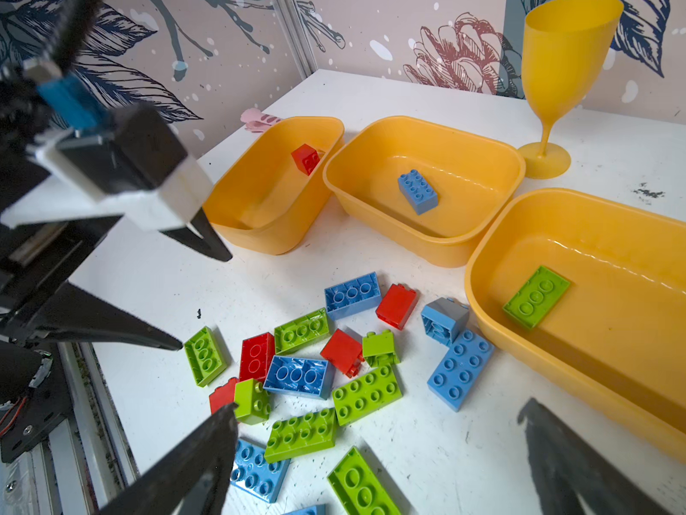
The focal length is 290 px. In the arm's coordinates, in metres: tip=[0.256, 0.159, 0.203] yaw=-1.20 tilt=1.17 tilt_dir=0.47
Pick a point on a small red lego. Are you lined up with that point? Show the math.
Small red lego: at (259, 346)
Going straight down, the gripper lands at: (431, 470)
Gap right in the picture ~ -0.175 m
Gap up in the picture ~ 0.109 m
Picture right, in the arm's axes = (cos(yaw), sin(yaw)) = (cos(-1.20), sin(-1.20)) = (0.362, -0.932)
Picture up, in the arm's axes = (-sin(yaw), cos(yaw)) = (0.932, 0.362)
Move = gap right * picture right + gap up * picture up = -0.175 * (0.362, -0.932) + 0.109 * (0.932, 0.362) = (0.038, 0.203) m
Goal = tip + move = (0.256, 0.159) + (0.038, 0.203) = (0.294, 0.362) m
Length of the move = sqrt(0.038**2 + 0.203**2) = 0.207 m
Lined up (within 0.02 m)? 0.207 >= 0.02, so no
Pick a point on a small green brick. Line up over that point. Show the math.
Small green brick: at (542, 290)
Going straight down, the gripper lands at: (431, 470)
Gap right in the picture ~ 0.128 m
Gap up in the picture ~ 0.133 m
Picture right, in the arm's axes = (cos(yaw), sin(yaw)) = (cos(-1.20), sin(-1.20)) = (0.362, -0.932)
Picture up, in the arm's axes = (-sin(yaw), cos(yaw)) = (0.932, 0.362)
Move = gap right * picture right + gap up * picture up = 0.128 * (0.362, -0.932) + 0.133 * (0.932, 0.362) = (0.170, -0.071) m
Goal = tip + move = (0.256, 0.159) + (0.170, -0.071) = (0.426, 0.088) m
Length of the move = sqrt(0.170**2 + (-0.071)**2) = 0.184 m
Lined up to begin with (within 0.02 m)? 0.184 >= 0.02, so no
